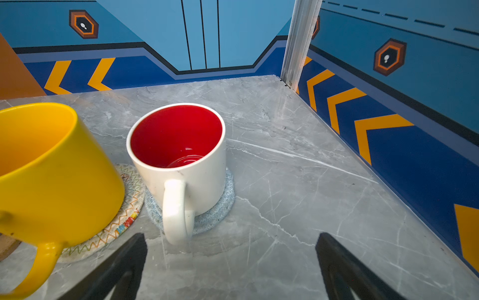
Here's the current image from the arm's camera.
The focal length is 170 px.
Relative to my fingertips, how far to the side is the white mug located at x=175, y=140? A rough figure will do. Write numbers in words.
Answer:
Left: six centimetres
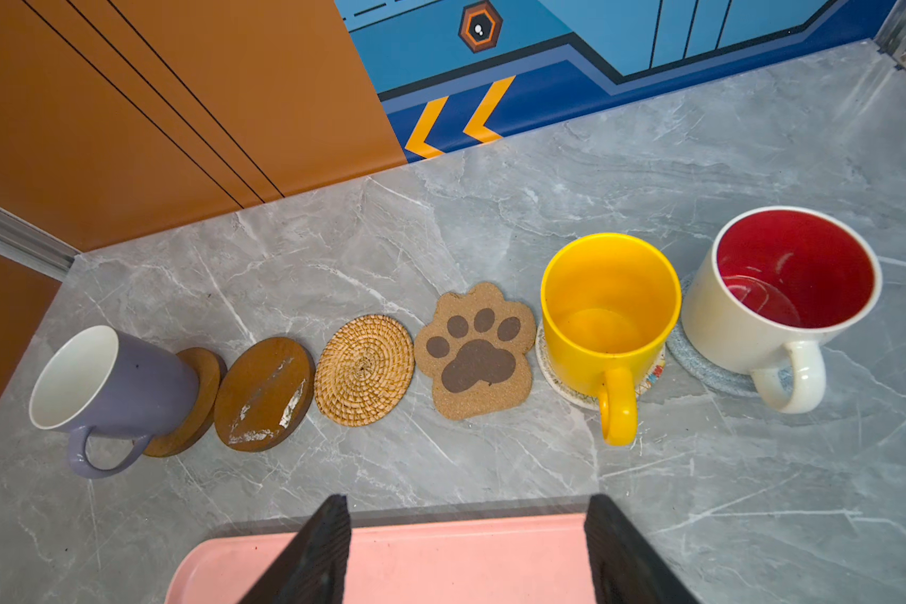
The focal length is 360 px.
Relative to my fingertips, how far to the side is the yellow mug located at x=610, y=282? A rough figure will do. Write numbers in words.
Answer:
Right: eleven centimetres
